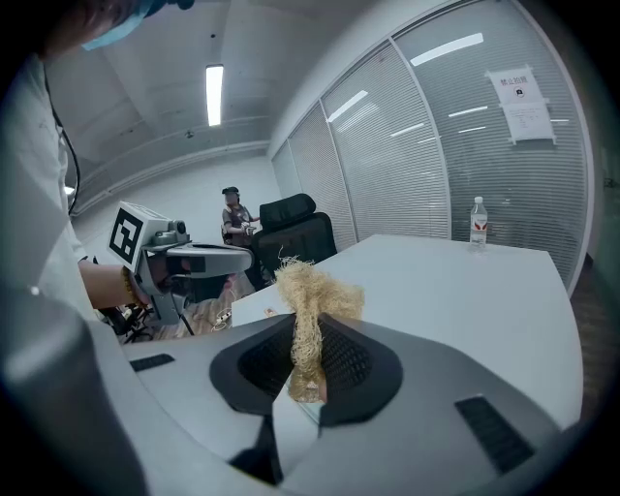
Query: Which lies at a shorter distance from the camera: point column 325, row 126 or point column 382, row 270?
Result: point column 382, row 270
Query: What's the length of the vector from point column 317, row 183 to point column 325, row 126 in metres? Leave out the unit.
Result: 0.780
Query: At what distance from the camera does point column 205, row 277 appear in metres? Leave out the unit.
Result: 0.134
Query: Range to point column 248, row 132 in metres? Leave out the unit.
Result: 2.667
